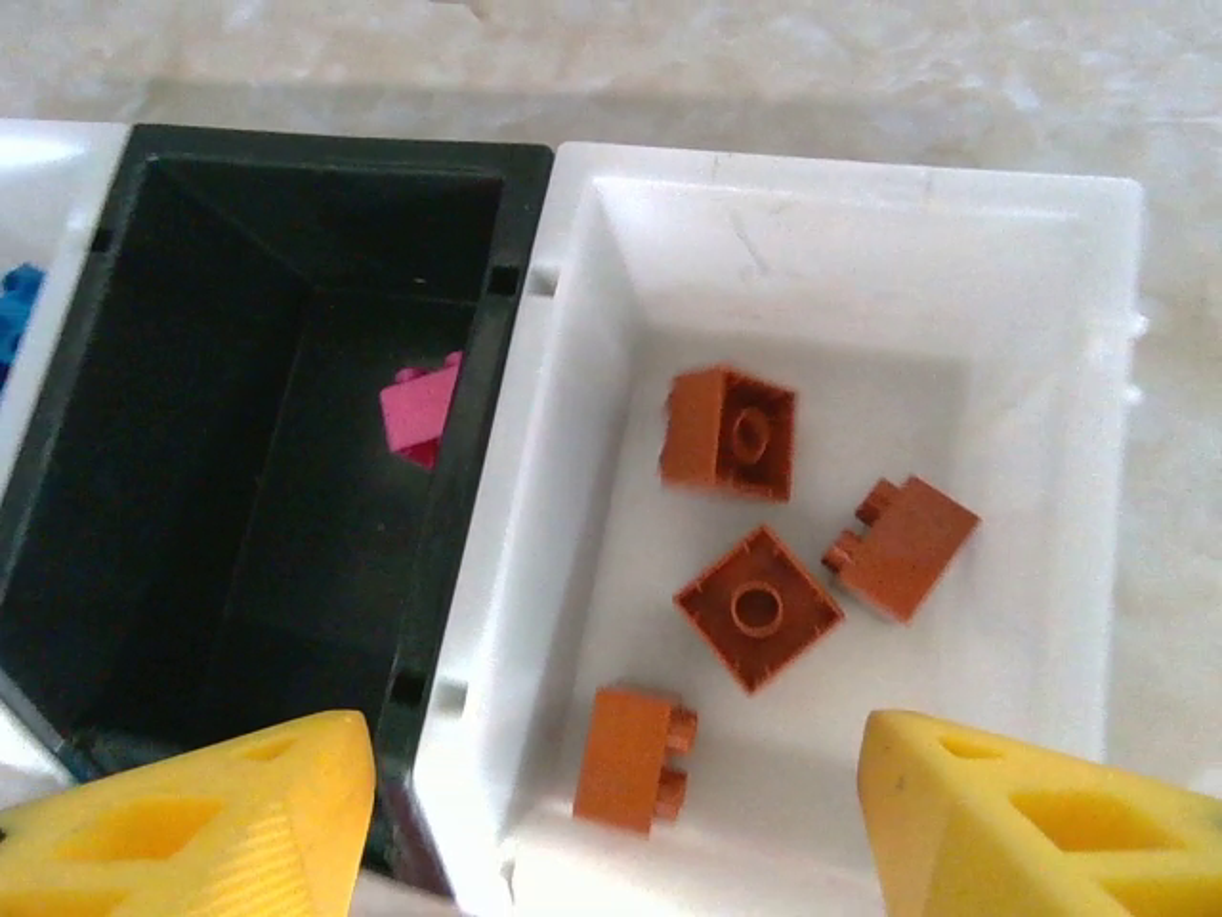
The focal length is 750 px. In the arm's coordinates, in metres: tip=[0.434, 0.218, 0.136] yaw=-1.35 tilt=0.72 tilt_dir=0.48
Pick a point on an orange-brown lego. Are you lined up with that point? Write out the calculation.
Orange-brown lego: pixel (757, 606)
Where the gripper would land if lowered straight down: (709, 696)
Error right in the picture ≈ 0.015 m
Error up in the picture ≈ 0.024 m
Picture right, in the arm's axes = (cos(yaw), sin(yaw)) = (cos(-1.35), sin(-1.35)) = (0.219, -0.976)
Picture up, in the arm's axes = (-sin(yaw), cos(yaw)) = (0.976, 0.219)
Move = error right × picture right + error up × picture up = 0.015 × (0.219, -0.976) + 0.024 × (0.976, 0.219) = (0.027, -0.009) m
Target = tip + move = (0.434, 0.218) + (0.027, -0.009) = (0.461, 0.209) m
Distance to move = √(0.027² + (-0.009)²) = 0.028 m
Lined up (within 0.02 m)? 0.028 ≥ 0.02, so no
